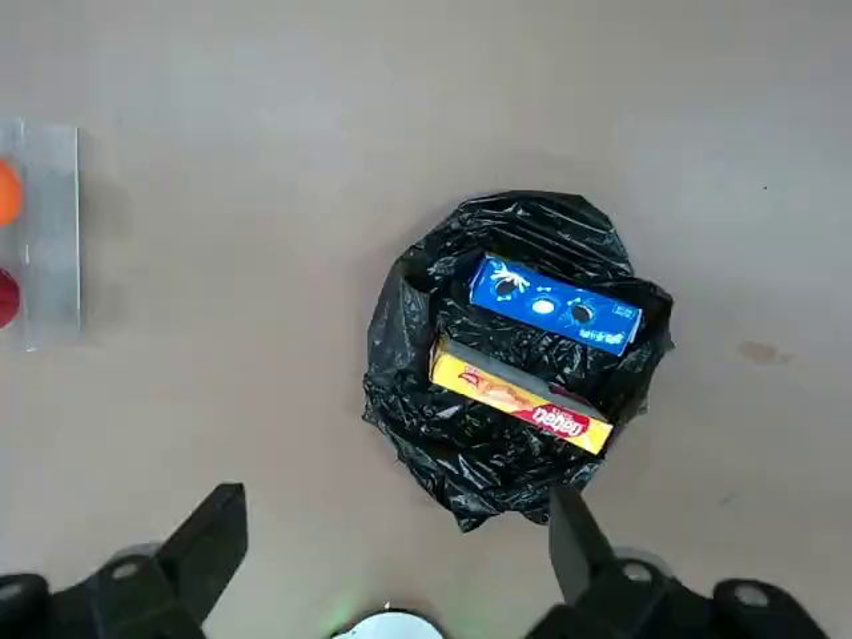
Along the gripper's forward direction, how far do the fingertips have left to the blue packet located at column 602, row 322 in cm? 39.2
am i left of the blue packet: Yes.
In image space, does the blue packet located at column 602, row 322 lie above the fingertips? Yes.
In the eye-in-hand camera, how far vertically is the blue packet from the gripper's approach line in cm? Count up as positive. 0.6
